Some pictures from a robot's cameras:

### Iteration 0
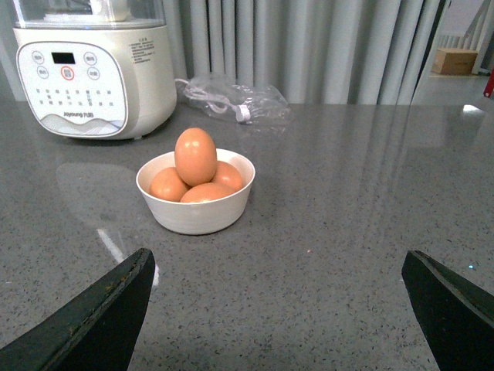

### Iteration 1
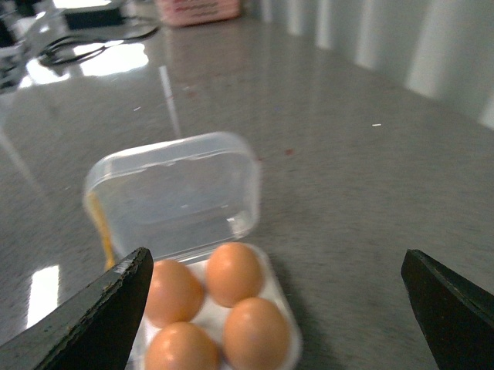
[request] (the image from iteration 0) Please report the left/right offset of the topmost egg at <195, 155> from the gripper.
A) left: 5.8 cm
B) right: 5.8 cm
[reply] A
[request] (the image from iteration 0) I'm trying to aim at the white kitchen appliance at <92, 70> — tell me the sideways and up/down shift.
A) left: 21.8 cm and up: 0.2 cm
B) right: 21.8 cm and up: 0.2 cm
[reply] A
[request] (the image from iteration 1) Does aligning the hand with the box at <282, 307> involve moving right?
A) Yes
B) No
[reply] A
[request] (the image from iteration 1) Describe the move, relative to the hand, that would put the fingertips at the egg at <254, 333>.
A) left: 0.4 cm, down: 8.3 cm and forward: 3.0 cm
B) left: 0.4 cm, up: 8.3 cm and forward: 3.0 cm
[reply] A
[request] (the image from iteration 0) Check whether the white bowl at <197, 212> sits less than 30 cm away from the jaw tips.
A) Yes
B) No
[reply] A
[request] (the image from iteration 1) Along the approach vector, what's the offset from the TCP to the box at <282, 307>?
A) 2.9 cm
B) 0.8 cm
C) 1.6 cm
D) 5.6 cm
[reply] D
